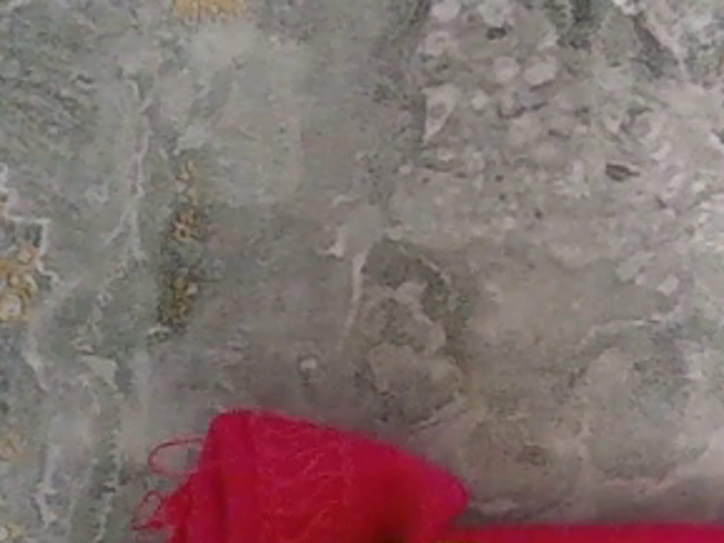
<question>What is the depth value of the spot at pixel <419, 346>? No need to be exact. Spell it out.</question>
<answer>ninety-three millimetres</answer>
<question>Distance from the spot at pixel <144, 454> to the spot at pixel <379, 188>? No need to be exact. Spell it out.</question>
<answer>thirty-five millimetres</answer>
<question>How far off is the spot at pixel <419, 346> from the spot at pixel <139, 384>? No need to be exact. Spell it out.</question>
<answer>twenty-seven millimetres</answer>
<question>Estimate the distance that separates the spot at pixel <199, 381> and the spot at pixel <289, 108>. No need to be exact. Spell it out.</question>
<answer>twenty-eight millimetres</answer>
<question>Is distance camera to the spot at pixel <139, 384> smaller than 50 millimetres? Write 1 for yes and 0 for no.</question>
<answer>0</answer>
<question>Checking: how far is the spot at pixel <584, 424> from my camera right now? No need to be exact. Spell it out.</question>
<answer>ninety-four millimetres</answer>
